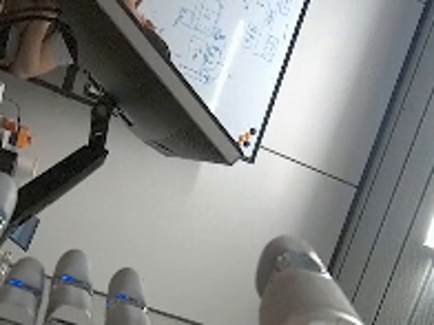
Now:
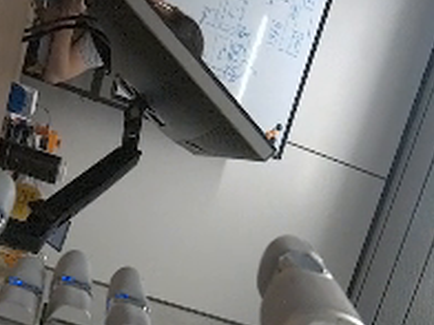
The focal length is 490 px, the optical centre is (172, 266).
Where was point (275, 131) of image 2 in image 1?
[248, 135]
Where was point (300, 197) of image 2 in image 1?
[273, 203]
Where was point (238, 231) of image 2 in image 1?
[211, 235]
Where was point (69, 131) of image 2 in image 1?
[40, 128]
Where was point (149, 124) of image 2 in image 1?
[117, 123]
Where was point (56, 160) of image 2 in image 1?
[11, 156]
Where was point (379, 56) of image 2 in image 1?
[353, 64]
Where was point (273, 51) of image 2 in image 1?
[248, 55]
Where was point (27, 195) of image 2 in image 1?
out of view
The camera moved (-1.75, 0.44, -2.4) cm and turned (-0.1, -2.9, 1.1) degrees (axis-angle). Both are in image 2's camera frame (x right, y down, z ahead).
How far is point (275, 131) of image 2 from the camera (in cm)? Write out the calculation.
In image 1: (248, 135)
Lens distortion: small, but non-square pixels can throw off triangulation
Estimated depth: about 213.6 cm
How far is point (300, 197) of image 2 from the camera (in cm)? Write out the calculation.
In image 1: (273, 203)
Lens distortion: small, but non-square pixels can throw off triangulation
Estimated depth: about 238.2 cm
